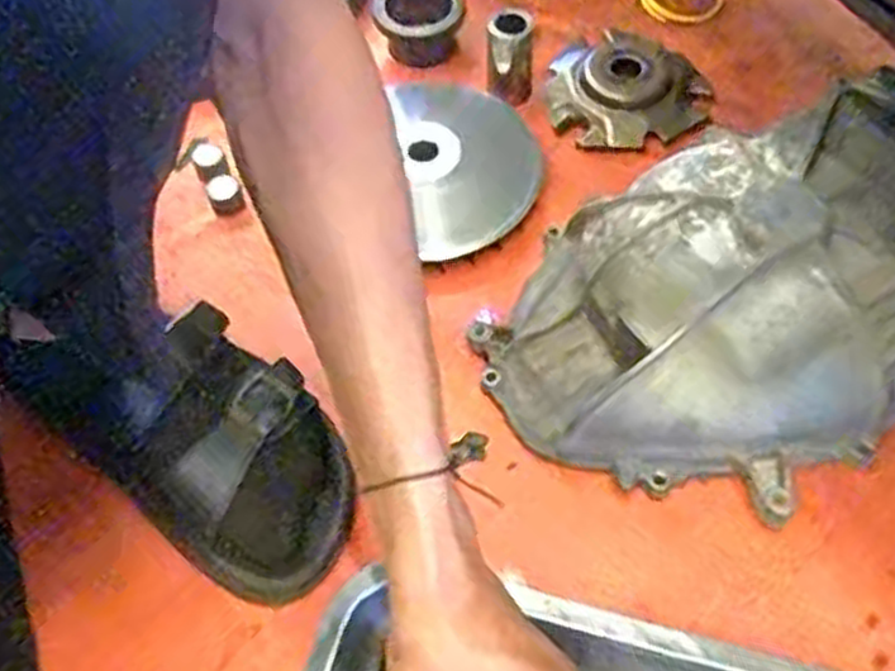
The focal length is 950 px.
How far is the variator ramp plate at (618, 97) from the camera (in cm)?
70.2
